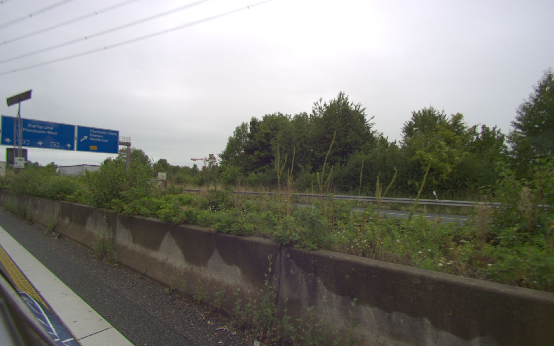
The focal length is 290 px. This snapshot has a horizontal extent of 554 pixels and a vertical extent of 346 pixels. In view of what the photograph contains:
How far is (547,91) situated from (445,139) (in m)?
6.17

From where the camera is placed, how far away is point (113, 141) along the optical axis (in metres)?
53.0

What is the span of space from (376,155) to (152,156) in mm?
21985

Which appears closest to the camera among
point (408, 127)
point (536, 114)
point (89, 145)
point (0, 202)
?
point (0, 202)

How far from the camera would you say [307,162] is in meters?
34.9

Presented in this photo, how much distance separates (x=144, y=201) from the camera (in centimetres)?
505

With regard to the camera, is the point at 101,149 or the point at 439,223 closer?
the point at 439,223

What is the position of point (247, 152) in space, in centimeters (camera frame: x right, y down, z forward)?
(-488, -363, 5489)

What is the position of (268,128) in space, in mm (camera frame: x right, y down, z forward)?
(-626, -6515, 43938)

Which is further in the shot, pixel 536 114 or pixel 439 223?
pixel 536 114

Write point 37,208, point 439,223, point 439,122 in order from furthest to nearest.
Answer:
1. point 439,122
2. point 439,223
3. point 37,208

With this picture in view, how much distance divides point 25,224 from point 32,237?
288 cm

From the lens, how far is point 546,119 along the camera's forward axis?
17295 mm

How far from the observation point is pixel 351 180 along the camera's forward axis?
24.8 metres

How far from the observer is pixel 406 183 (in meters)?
22.1

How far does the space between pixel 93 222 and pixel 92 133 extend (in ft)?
173

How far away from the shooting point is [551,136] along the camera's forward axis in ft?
57.1

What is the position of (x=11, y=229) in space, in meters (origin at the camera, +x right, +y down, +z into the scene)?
(-7.48, 1.61, 8.26)

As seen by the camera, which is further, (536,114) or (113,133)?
(113,133)

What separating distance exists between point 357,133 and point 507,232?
22.9m

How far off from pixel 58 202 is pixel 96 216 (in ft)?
10.3

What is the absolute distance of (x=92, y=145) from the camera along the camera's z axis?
50.4 m

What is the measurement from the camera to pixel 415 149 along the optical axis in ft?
73.4
